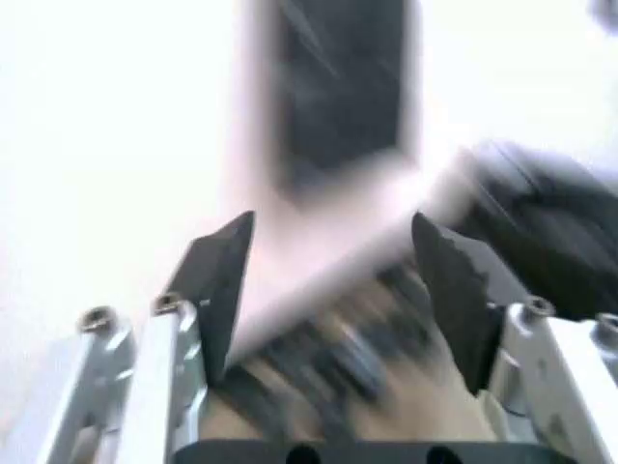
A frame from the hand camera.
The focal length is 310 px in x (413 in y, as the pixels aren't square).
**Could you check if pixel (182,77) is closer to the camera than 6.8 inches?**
No.

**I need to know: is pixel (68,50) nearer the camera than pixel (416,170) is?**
Yes.

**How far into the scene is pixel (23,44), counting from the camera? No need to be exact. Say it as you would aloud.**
Nine inches.

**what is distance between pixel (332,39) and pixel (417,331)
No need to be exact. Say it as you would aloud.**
Sixteen inches.

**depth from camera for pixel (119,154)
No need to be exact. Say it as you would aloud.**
Eleven inches.

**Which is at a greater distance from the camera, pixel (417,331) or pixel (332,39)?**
Pixel (417,331).

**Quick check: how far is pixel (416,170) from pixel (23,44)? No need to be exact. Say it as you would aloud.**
Twenty-five inches.

